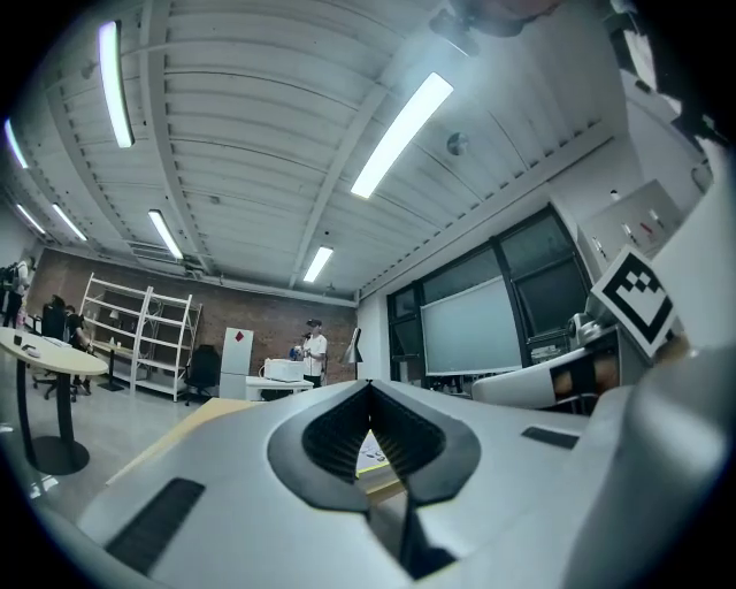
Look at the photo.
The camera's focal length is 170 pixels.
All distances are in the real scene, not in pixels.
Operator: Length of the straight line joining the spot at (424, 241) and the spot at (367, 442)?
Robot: 2.857 m
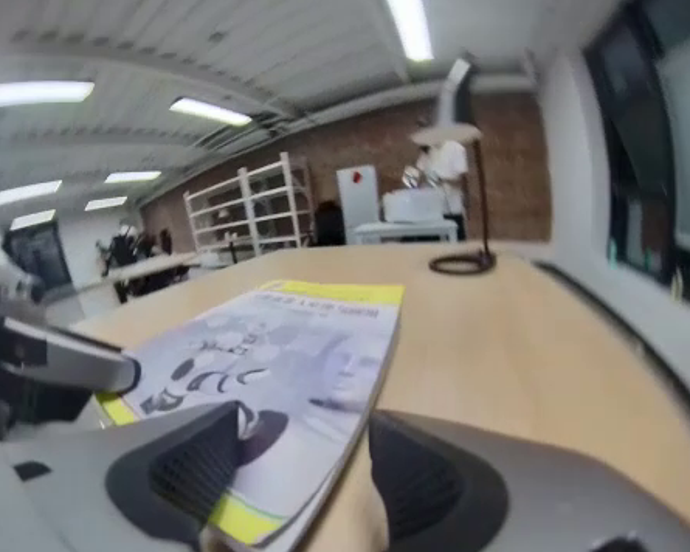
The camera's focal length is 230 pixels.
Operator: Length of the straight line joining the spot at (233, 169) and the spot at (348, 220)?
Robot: 3.255 m
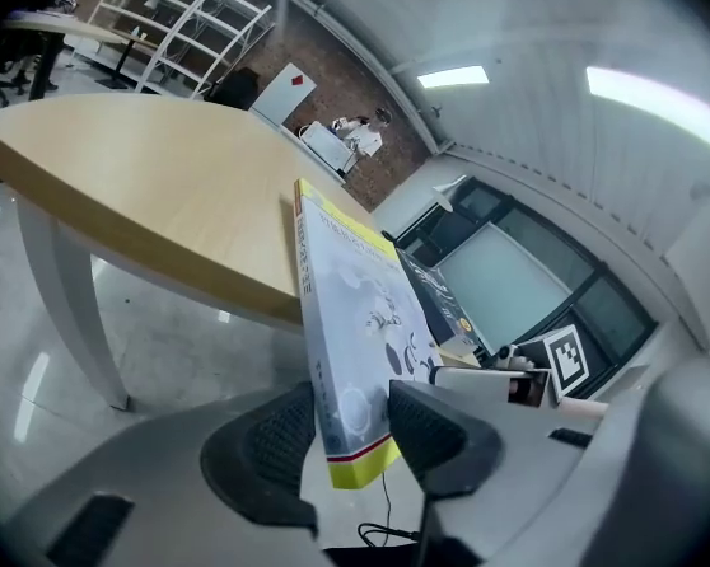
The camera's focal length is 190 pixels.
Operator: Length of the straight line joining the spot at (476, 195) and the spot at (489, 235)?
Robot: 1.029 m
